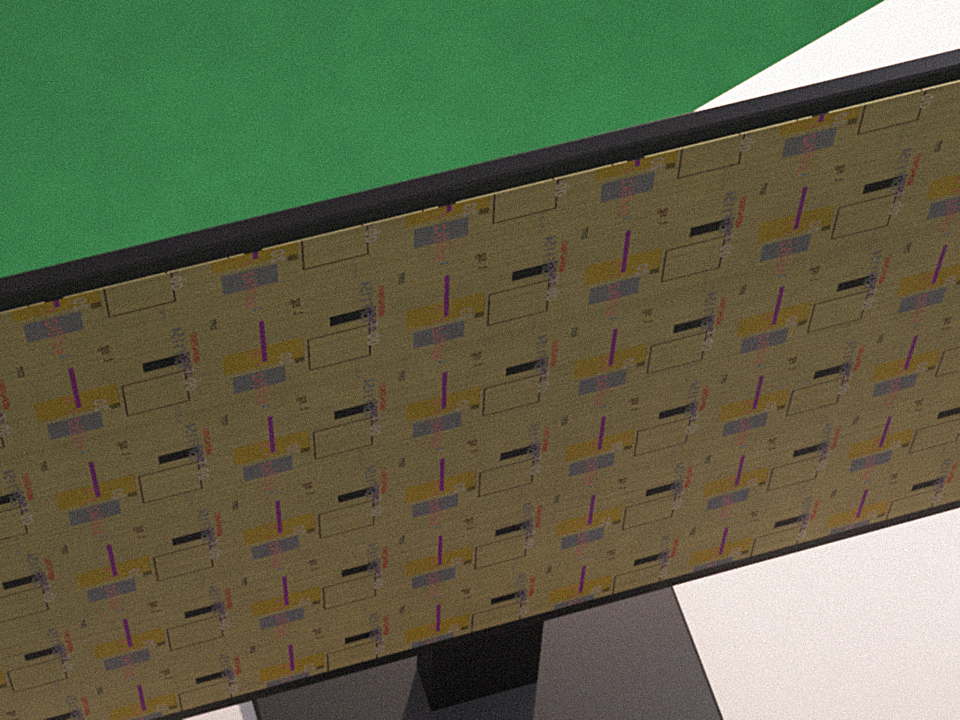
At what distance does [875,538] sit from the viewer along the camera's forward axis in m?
1.359

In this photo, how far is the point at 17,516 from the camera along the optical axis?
0.985 meters

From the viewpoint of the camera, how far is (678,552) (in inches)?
47.08

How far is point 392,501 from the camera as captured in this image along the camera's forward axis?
3.500 ft

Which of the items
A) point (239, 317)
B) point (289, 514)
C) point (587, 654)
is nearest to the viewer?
point (239, 317)

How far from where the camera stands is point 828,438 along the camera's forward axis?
114.1cm

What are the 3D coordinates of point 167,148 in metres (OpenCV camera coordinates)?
(-0.295, -0.200, 2.485)

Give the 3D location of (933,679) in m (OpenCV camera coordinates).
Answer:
(0.228, 0.160, 1.320)

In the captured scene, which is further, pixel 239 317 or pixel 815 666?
pixel 815 666

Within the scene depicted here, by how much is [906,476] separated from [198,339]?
16.23 inches

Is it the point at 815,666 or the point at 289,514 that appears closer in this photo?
the point at 289,514

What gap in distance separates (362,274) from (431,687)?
40.1 cm

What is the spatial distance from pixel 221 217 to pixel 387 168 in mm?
164

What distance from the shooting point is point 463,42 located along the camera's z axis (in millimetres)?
2558

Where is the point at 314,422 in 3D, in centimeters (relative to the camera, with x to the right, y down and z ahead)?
(-6.2, 2.4, 99.2)

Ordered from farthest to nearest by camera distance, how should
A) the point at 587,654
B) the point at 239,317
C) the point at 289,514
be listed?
the point at 587,654
the point at 289,514
the point at 239,317

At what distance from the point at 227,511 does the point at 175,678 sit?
14.5cm

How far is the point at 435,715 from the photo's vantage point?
129.2cm

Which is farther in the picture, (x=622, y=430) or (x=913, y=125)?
(x=622, y=430)

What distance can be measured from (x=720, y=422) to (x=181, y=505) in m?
0.232

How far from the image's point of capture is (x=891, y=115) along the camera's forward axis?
93.1 cm

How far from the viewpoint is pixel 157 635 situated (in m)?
1.106

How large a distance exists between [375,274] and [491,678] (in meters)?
0.411
